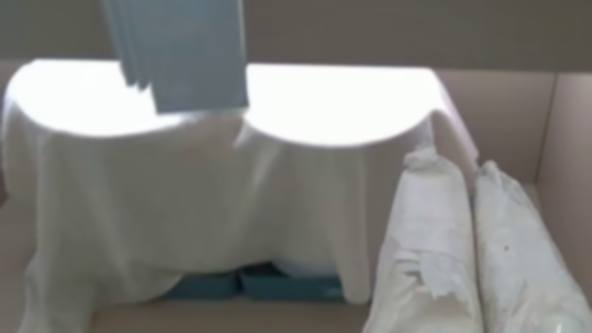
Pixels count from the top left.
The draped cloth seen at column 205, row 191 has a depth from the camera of 80.5 centimeters.
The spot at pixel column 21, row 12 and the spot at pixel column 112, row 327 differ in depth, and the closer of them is the spot at pixel column 21, row 12.
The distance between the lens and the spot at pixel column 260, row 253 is 84.6 centimeters.
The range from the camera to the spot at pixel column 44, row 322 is 88.6 centimeters.
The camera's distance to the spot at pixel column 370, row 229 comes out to 76.0 centimeters.
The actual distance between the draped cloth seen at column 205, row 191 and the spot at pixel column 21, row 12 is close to 28.6 centimeters.
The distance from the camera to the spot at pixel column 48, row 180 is 82.3 centimeters.
